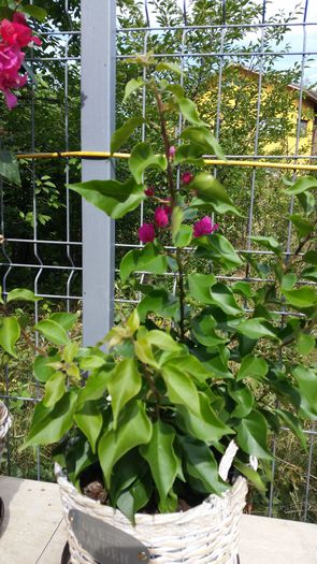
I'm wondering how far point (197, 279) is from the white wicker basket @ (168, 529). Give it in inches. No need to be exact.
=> approximately 11 in
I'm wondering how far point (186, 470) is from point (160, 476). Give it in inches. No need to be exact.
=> approximately 3 in
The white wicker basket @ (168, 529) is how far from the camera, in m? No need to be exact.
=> approximately 0.91 m
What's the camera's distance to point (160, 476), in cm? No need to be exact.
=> approximately 88 cm
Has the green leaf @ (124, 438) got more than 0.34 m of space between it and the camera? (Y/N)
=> Y
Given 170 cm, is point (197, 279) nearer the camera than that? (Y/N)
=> Y
